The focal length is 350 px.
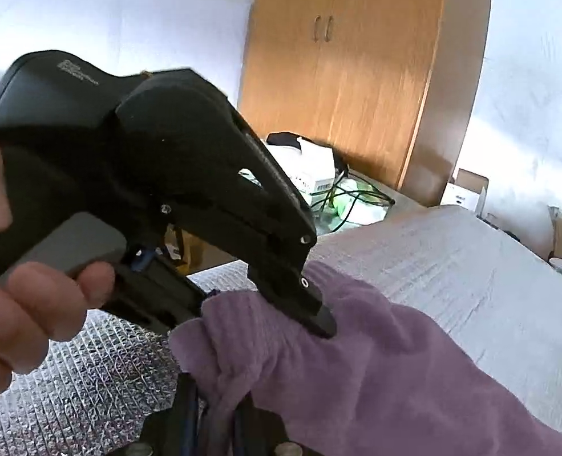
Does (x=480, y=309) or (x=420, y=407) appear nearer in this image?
(x=420, y=407)

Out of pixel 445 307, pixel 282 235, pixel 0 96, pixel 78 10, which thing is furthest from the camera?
pixel 78 10

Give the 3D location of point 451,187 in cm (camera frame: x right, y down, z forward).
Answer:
(71.8, -19.1, 134.0)

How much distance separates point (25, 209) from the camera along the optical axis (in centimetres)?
8.1

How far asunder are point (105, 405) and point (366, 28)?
119.3 cm

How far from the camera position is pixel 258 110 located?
1.424m

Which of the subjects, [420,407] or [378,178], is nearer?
[420,407]

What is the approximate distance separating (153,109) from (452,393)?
207 mm

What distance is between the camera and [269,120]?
1.390m

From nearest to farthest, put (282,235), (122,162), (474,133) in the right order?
(122,162) < (282,235) < (474,133)

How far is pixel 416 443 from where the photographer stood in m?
0.142

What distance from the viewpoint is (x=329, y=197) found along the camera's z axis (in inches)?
29.72

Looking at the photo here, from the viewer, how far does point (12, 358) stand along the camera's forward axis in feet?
0.226

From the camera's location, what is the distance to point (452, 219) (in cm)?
52.3

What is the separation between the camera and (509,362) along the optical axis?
0.241 m

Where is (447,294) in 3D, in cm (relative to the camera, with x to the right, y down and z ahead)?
(16.5, 5.7, 31.1)

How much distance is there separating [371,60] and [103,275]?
112.8 centimetres

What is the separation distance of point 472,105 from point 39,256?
5.223 ft

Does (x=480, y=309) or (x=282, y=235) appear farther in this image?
(x=480, y=309)

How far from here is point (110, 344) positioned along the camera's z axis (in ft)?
0.583

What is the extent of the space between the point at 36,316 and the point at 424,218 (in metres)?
0.500

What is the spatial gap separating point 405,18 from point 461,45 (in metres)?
0.263

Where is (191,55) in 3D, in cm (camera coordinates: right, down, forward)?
(-31.6, -70.9, 125.2)
